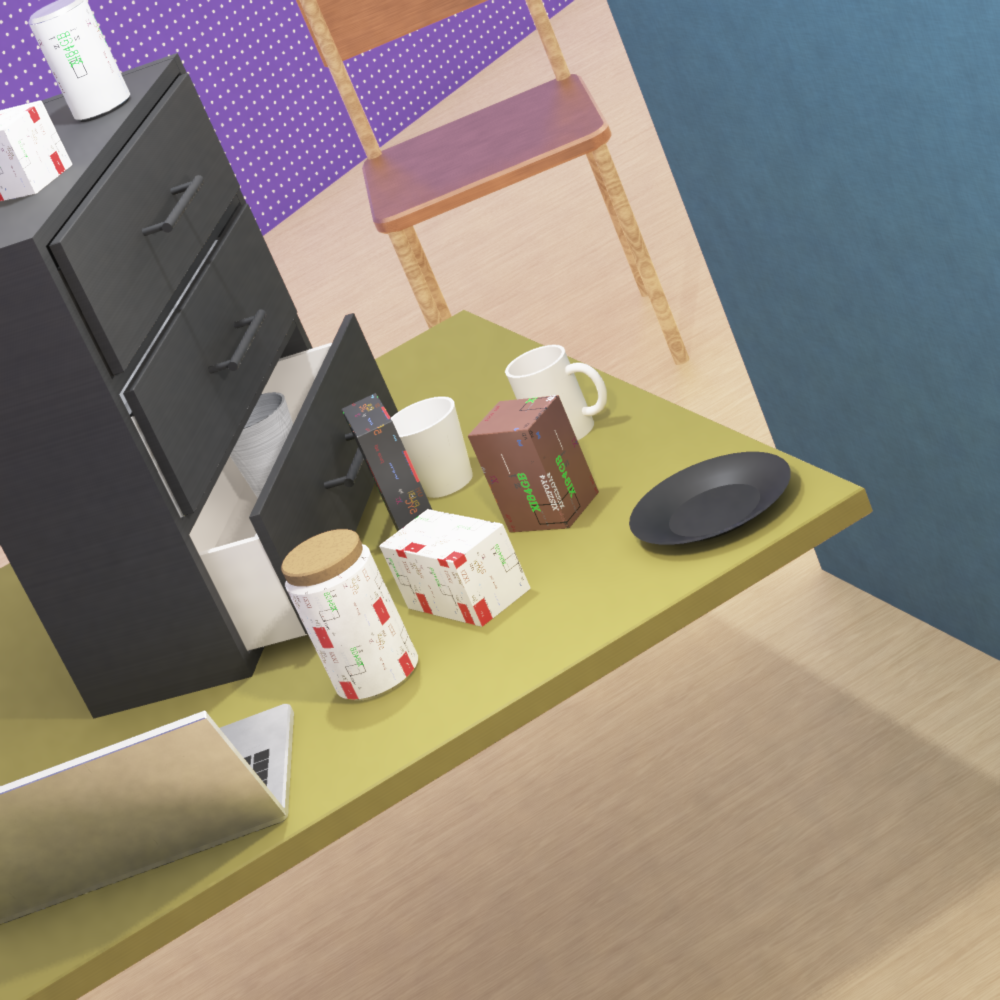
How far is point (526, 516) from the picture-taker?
261.4 cm

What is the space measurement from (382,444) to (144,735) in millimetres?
530

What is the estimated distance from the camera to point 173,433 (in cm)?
252.1

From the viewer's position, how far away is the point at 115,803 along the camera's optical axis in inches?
87.02

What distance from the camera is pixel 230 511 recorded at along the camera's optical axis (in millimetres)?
2921

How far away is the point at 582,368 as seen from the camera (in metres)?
2.746

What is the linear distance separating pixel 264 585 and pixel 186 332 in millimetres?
285

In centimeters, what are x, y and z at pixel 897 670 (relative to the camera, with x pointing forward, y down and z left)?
(332.0, 22.6, -52.8)

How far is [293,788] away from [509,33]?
4.679m

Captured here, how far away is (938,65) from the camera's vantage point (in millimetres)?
2609

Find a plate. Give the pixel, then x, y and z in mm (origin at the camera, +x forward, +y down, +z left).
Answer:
(710, 498), at (2523, -2, -212)

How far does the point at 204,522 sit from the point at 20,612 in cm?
27.8

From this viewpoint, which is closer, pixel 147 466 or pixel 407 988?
pixel 147 466

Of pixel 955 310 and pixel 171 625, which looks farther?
pixel 955 310

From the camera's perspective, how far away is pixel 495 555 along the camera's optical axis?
247.5cm

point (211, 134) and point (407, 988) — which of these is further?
point (407, 988)

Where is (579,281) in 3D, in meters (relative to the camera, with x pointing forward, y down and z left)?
(5.027, -0.439, -0.160)

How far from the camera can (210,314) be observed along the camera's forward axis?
2.690 meters
